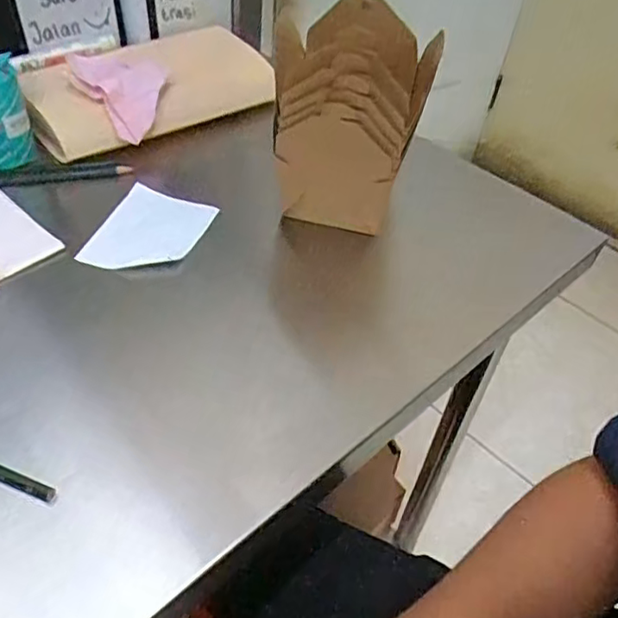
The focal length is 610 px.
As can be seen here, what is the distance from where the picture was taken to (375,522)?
0.946m

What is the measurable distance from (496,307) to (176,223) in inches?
13.27

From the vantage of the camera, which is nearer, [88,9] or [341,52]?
[341,52]

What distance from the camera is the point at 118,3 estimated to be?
2.341 ft

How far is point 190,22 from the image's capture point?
0.726 metres

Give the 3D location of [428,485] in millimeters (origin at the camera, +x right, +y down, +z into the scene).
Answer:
(180, 266, 918)

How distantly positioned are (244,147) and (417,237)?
0.772 ft

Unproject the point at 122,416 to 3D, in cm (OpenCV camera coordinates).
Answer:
(-20.7, 12.0, 67.7)

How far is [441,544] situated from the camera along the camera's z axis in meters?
1.099

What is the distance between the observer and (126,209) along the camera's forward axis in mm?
545

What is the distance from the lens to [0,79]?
1.738 feet

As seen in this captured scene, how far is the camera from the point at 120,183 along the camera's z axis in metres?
0.593

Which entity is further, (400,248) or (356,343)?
(356,343)

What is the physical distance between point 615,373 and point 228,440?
44.64 inches

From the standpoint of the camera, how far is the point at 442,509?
1.133 m

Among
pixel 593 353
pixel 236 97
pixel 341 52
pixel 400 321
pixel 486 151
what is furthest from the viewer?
pixel 486 151

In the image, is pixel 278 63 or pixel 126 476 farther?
pixel 126 476

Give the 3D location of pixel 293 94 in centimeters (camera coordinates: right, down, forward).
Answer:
(-1.2, -15.4, 44.2)

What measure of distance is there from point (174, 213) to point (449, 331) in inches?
12.12

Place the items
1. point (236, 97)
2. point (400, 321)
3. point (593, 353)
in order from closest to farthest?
point (400, 321) → point (236, 97) → point (593, 353)

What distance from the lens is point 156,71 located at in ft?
2.044

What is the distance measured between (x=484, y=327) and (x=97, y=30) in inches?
20.91

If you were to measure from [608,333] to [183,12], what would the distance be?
1175 mm
